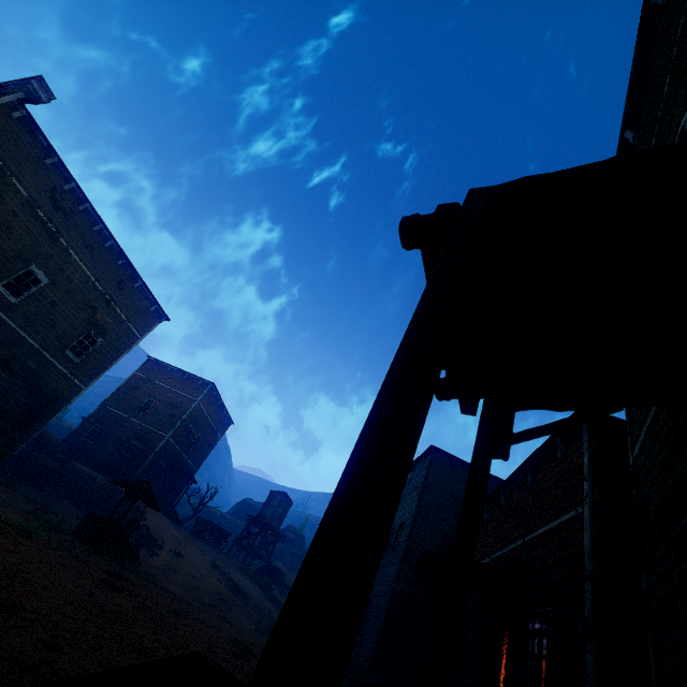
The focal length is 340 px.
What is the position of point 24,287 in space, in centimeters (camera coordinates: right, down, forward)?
(-1803, -318, 1939)

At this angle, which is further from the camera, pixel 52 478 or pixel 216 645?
pixel 52 478

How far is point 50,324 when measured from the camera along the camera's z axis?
54.6ft

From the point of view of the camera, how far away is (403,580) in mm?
15797

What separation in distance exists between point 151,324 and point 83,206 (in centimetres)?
730

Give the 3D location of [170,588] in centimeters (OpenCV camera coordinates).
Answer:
(-655, 927, 1298)

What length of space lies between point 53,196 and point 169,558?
1834 centimetres

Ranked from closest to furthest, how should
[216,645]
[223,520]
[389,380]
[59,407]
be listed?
[389,380]
[216,645]
[59,407]
[223,520]

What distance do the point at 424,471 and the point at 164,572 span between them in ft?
44.6

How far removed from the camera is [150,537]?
18812 mm

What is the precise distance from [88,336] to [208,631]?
20.4 meters

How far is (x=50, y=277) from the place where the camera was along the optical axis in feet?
53.5

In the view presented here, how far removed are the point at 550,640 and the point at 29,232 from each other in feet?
73.6

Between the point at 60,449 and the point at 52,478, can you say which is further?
the point at 60,449

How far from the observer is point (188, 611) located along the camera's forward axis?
31.3 ft

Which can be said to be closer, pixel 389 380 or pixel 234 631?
pixel 389 380

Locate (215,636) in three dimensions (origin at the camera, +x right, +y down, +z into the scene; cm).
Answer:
(-308, 703, 825)

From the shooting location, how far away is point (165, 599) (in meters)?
9.32

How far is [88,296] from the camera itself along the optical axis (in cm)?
1792

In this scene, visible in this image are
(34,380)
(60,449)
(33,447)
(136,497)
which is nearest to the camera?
(136,497)

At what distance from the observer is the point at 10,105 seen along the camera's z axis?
45.6ft

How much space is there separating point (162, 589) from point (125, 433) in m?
23.5

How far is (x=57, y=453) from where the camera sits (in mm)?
24031
